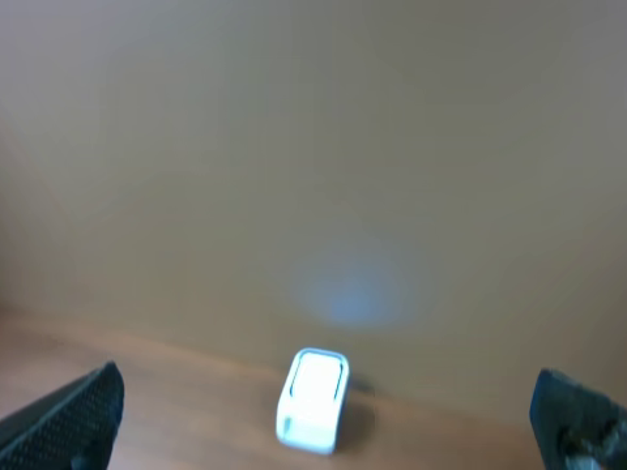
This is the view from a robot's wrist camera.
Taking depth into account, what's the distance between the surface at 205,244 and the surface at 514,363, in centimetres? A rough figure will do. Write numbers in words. fifty-three centimetres
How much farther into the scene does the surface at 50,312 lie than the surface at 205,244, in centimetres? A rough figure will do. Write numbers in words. twenty-one centimetres
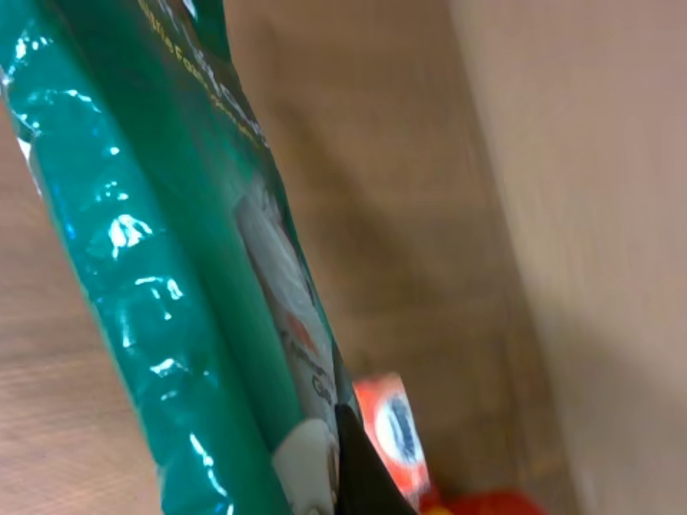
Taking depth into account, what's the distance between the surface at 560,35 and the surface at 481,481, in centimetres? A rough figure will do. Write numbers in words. twenty-nine centimetres
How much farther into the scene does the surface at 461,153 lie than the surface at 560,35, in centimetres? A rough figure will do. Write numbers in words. five centimetres
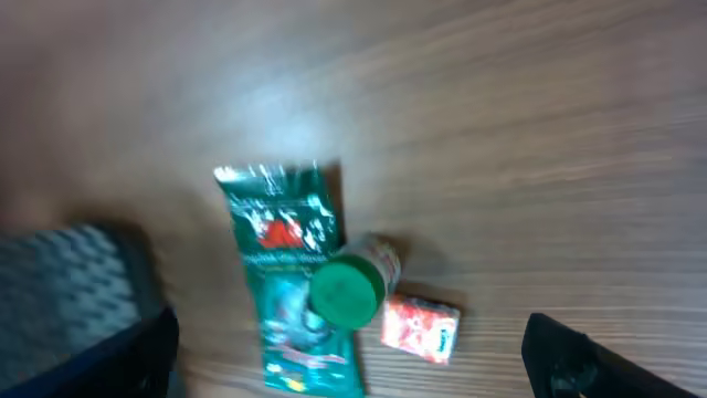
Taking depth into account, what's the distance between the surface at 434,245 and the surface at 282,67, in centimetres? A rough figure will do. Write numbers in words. twenty-five centimetres
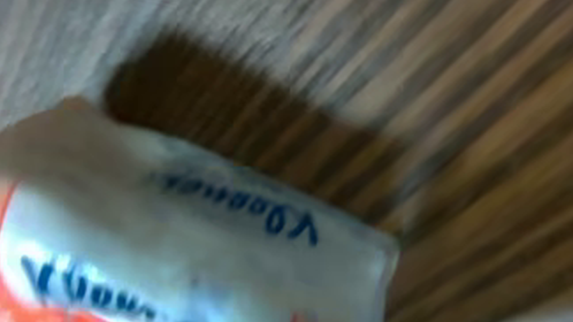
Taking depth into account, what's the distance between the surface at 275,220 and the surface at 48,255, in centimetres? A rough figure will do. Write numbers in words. three centimetres
